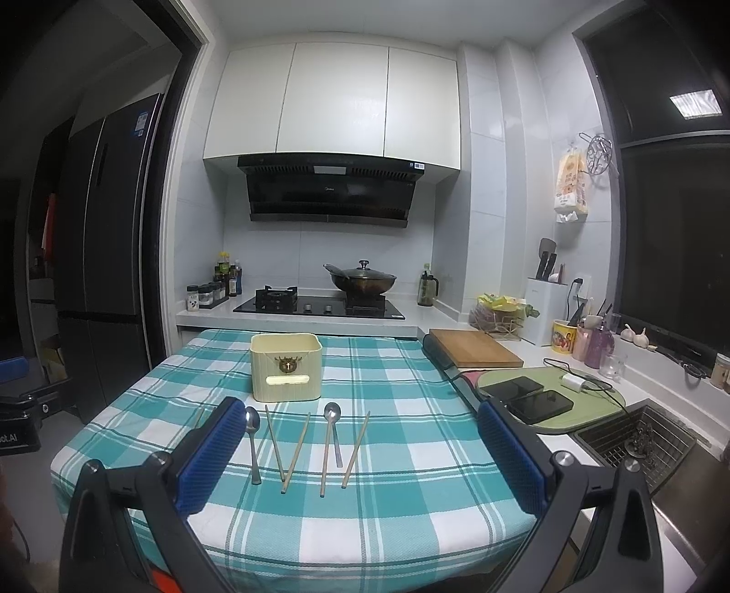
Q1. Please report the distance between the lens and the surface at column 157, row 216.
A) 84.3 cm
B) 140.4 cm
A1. A

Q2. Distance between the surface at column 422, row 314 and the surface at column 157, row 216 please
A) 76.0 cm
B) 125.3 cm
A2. B

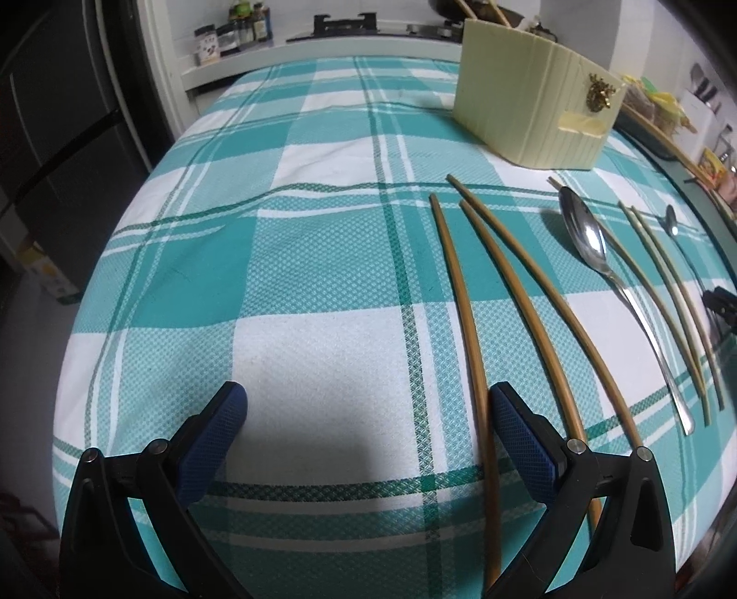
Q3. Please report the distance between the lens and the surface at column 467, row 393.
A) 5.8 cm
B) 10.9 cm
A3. B

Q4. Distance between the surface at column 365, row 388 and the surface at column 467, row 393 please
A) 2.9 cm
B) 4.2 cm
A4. B

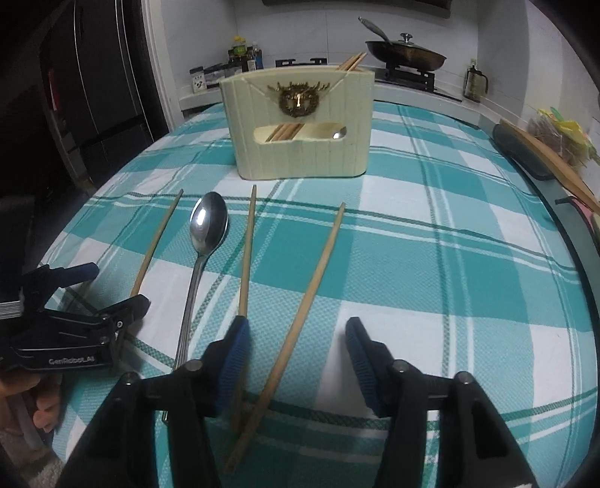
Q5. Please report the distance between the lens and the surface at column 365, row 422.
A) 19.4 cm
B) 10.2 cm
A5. B

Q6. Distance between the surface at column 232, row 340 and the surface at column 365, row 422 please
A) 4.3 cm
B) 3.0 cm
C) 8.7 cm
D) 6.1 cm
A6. C

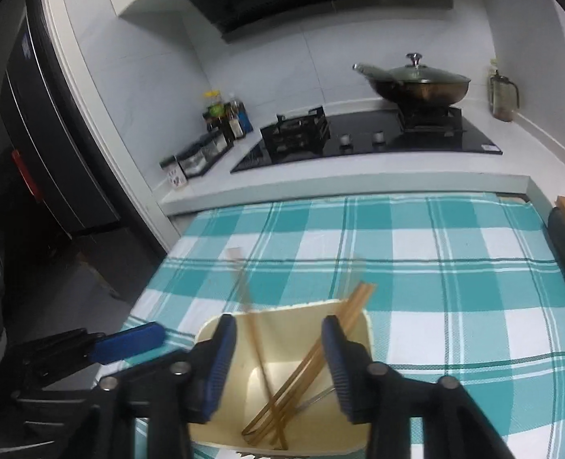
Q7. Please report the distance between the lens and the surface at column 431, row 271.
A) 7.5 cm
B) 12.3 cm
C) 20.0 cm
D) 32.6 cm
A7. D

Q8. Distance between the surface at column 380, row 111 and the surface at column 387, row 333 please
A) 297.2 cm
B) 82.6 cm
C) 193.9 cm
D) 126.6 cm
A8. B

